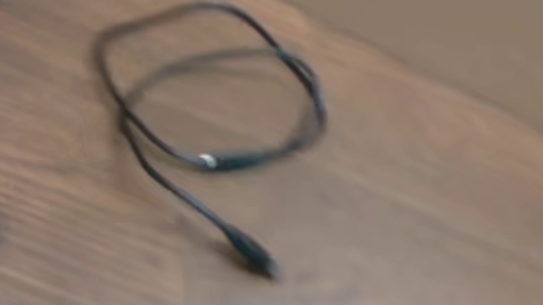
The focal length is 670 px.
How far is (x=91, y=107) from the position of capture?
49.5 cm

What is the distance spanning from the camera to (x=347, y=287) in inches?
18.22

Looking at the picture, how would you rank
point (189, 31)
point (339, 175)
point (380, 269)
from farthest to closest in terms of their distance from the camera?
point (189, 31) > point (339, 175) > point (380, 269)

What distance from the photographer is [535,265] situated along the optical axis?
0.525 m

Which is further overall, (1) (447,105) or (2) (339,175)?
(1) (447,105)

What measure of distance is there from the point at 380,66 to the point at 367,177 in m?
0.133

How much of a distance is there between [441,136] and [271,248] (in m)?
0.209

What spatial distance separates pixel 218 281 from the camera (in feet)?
1.440

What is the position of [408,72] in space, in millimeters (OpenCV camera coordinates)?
(130, -75, 622)

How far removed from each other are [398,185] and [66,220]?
0.250 m

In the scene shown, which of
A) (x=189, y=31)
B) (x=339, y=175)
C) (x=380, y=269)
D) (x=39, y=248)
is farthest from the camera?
(x=189, y=31)

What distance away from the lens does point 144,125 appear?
49.2cm

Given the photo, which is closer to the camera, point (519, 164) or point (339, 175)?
point (339, 175)

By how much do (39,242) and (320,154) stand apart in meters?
0.213

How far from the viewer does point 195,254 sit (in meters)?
0.446

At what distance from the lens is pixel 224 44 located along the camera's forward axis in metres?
0.571

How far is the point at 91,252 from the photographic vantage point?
0.428 metres

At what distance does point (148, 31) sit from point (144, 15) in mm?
18

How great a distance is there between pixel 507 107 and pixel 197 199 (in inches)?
12.95

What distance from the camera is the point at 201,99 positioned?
1.734 feet

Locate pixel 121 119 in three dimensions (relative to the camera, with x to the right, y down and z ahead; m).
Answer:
(-0.103, -0.022, 0.495)

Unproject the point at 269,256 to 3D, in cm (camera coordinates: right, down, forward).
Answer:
(0.0, 7.0, 44.9)

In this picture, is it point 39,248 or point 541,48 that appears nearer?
point 39,248
